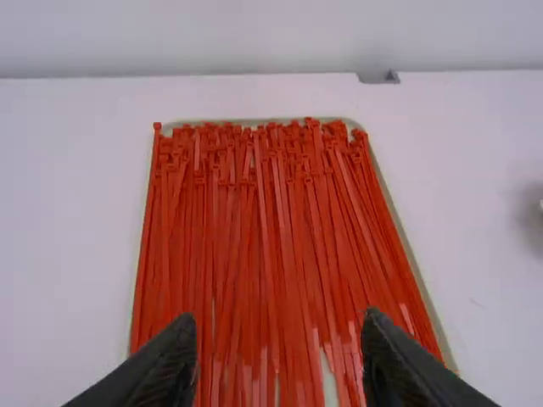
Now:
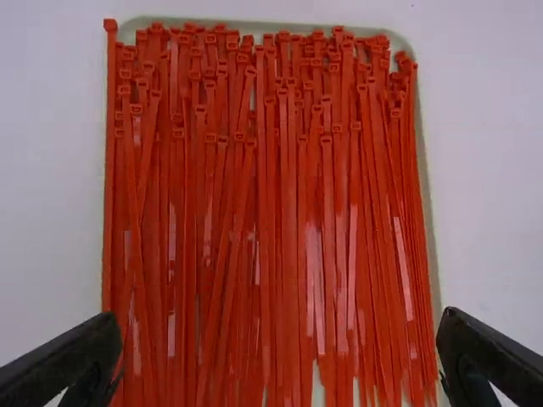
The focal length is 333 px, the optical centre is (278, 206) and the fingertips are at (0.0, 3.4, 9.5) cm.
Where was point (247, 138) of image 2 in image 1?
[250, 182]
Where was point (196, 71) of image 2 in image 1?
[212, 146]
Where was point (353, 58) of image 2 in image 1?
[321, 133]
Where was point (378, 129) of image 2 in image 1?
[346, 170]
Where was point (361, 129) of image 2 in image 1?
[333, 171]
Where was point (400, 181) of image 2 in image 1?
[370, 201]
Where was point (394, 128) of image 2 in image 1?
[358, 169]
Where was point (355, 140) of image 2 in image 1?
[329, 178]
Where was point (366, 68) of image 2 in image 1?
[330, 137]
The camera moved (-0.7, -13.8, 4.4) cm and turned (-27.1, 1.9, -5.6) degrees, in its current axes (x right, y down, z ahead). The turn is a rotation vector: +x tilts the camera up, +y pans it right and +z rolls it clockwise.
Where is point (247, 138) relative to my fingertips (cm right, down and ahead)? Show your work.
In image 1: (250, 182)
Lens distortion: small
With the camera's turn undone = (250, 182) rotated by (27.1, -1.9, 5.6) degrees = (245, 0)
Parallax in y = 0 - 138 = -138 px
Pixels from centre = 0 - 206 = -206 px
Depth = (focal length × move down - pixels from centre × move ahead) / parallax = (333 × (-13.8) - (-206) × 4.4) / (-138) = (-4595.4 - (-906.4)) / (-138) = -3689 / (-138) = 26.7 cm
Right of the camera = (x - centre x) × depth / focal length = (247 - 278) × 26.7 / 333 = -2.5 cm
Down from the camera = (y - centre y) × depth / focal length = (138 - 206) × 26.7 / 333 = -5.5 cm
Offset = (right, down, depth) - fingertips = (-2.5, -5.5, 26.7) - (0.0, 3.4, 9.5) = (-2.5, -8.9, 17.2) cm
Would closing now pinch that exact spot? no
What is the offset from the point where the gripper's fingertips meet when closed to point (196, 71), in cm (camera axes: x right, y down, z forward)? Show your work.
In image 1: (212, 146)
Lens distortion: small
With the camera's turn undone = (212, 146) rotated by (27.1, -1.9, 5.6) degrees = (199, -58)
Parallax in y = -58 - 71 = -129 px
Pixels from centre = -58 - 206 = -264 px
Depth = (focal length × move down - pixels from centre × move ahead) / parallax = (333 × (-13.8) - (-264) × 4.4) / (-129) = (-4595.4 - (-1161.6)) / (-129) = -3433.8 / (-129) = 26.6 cm
Right of the camera = (x - centre x) × depth / focal length = (196 - 278) × 26.6 / 333 = -6.6 cm
Down from the camera = (y - centre y) × depth / focal length = (71 - 206) × 26.6 / 333 = -10.8 cm
Offset = (right, down, depth) - fingertips = (-6.6, -10.8, 26.6) - (0.0, 3.4, 9.5) = (-6.6, -14.2, 17.1) cm
Would closing now pinch that exact spot? no
